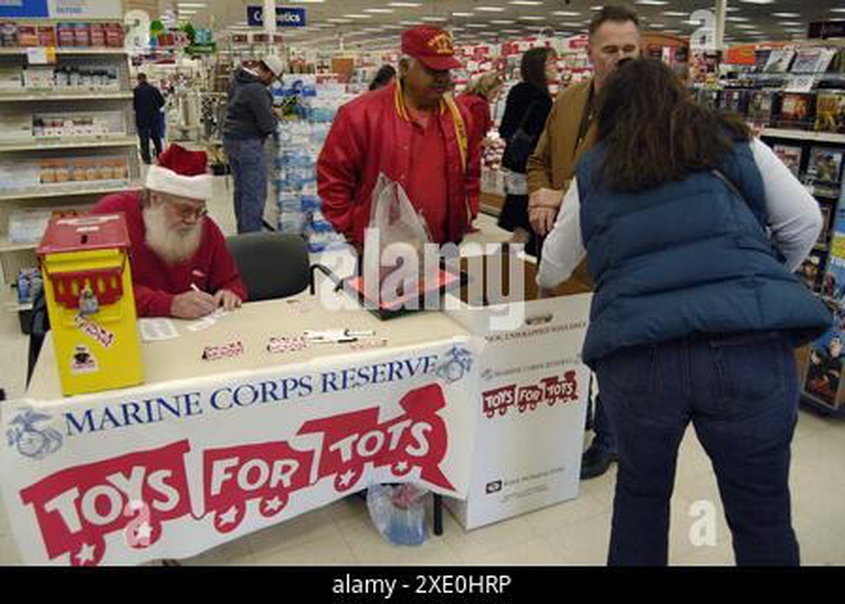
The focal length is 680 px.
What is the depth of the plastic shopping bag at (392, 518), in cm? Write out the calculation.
Endpoints: (396, 483), (396, 545)
True size ≈ 21.6 cm
Size in the image = 545 − 483 = 62 px
Depth = focal length × true size ÷ size in the image = 680 × 21.6 ÷ 62 = 236.9 cm
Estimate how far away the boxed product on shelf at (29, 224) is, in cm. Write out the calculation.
Endpoints: (8, 218), (50, 218)
True size ≈ 27.7 cm
Size in the image = 50 − 8 = 42 px
Depth = focal length × true size ÷ size in the image = 680 × 27.7 ÷ 42 = 448.5 cm
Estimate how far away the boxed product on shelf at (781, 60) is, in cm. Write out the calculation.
Endpoints: (763, 72), (794, 49)
True size ≈ 20.6 cm
Size in the image = √((794 − 763)² + (72 − 49)²) = 39 px
Depth = focal length × true size ÷ size in the image = 680 × 20.6 ÷ 39 = 359.2 cm
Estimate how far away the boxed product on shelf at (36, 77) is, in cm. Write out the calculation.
Endpoints: (23, 78), (55, 78)
True size ≈ 20.4 cm
Size in the image = 55 − 23 = 32 px
Depth = focal length × true size ÷ size in the image = 680 × 20.4 ÷ 32 = 433.5 cm
